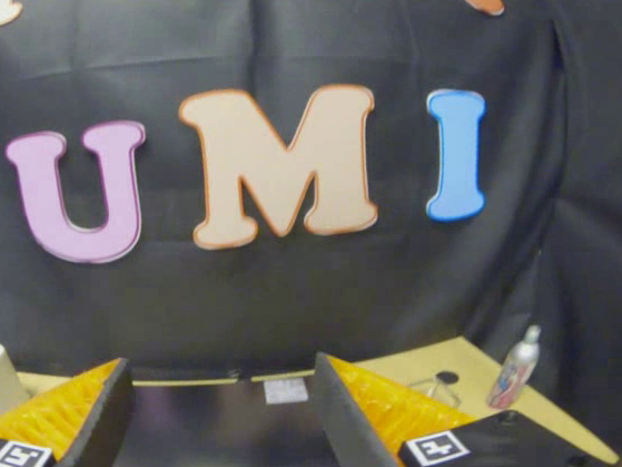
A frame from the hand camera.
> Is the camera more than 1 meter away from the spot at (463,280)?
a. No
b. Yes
a
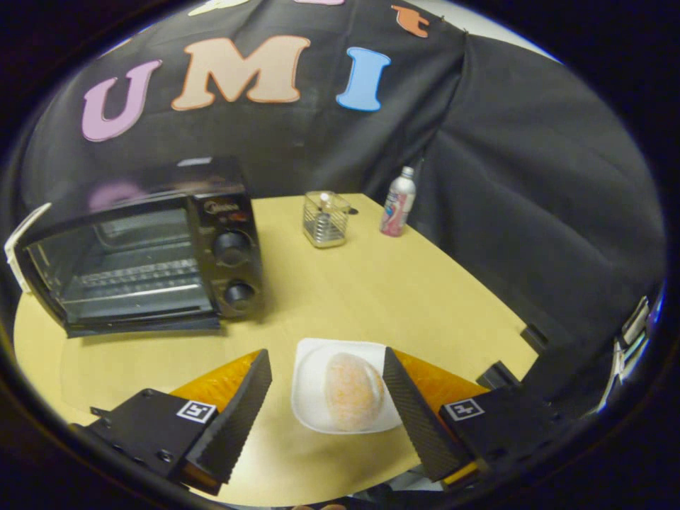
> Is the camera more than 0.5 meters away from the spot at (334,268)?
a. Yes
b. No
b
